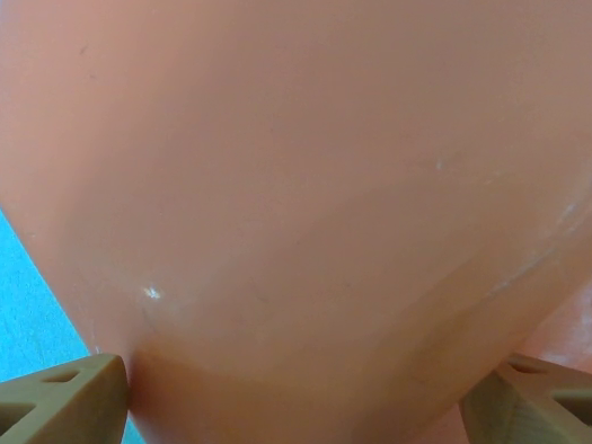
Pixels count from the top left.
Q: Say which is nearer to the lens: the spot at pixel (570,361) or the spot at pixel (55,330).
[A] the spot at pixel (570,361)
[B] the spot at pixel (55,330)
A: A
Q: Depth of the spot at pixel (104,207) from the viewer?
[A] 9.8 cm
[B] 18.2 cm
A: A
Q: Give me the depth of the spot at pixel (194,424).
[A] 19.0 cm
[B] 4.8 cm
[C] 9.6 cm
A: C
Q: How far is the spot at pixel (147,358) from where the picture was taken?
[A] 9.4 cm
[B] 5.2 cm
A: A
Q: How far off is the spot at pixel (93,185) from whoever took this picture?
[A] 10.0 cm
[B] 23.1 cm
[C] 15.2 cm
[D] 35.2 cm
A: A
